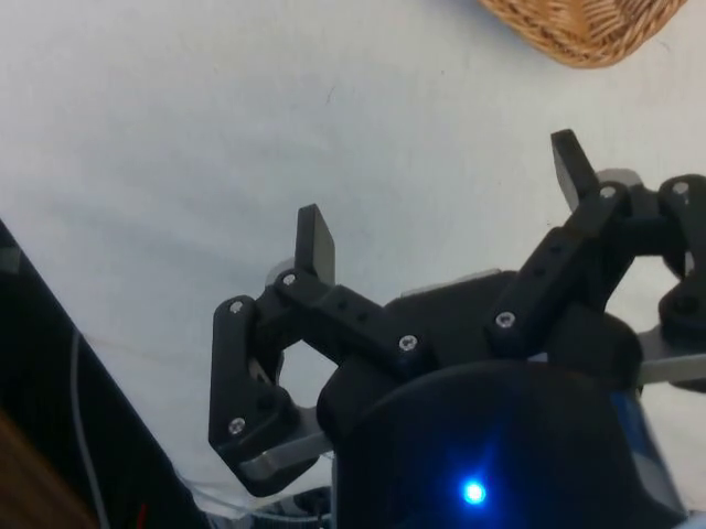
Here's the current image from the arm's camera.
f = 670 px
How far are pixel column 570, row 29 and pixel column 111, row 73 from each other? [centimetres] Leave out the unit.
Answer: 31.3
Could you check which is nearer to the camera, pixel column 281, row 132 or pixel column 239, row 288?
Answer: pixel column 281, row 132
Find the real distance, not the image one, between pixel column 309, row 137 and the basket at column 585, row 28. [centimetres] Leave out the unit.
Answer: 20.8
